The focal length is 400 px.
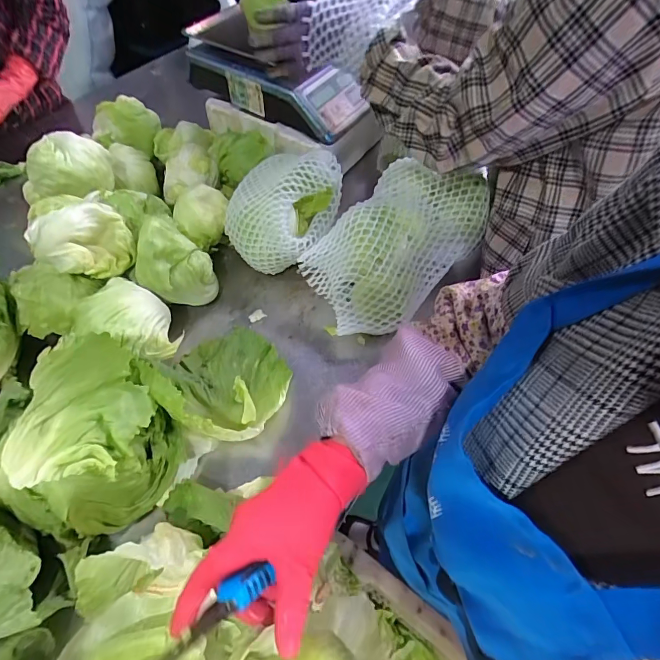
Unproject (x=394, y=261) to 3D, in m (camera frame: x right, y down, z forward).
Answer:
(0.097, -0.103, 0.604)

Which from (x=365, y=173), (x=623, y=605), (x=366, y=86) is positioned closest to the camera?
(x=623, y=605)

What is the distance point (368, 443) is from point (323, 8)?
2.163ft

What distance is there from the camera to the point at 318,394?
0.59 metres

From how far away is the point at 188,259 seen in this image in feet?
1.97

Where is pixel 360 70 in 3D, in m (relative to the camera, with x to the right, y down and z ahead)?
(0.049, -0.410, 0.633)

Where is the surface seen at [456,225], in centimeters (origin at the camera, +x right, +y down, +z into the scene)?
(20.5, -17.0, 65.1)

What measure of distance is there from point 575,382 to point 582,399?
0.035ft

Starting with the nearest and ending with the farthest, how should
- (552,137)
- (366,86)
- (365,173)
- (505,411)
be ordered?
(505,411)
(552,137)
(366,86)
(365,173)

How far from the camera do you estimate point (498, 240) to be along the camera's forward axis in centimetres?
61.8

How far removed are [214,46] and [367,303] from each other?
22.29 inches

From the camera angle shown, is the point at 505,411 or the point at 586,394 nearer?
the point at 586,394

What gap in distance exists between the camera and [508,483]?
232 millimetres

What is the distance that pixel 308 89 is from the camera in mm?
719

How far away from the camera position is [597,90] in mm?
436

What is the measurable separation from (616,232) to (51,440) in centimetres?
51.7

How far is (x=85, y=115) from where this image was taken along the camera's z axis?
1.01 metres

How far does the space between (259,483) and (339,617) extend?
170 millimetres

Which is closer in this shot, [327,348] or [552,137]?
[552,137]

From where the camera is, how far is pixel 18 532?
428 millimetres

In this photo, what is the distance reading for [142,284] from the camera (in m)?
0.59

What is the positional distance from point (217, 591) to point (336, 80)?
79.3cm

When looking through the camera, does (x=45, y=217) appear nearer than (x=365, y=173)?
Yes
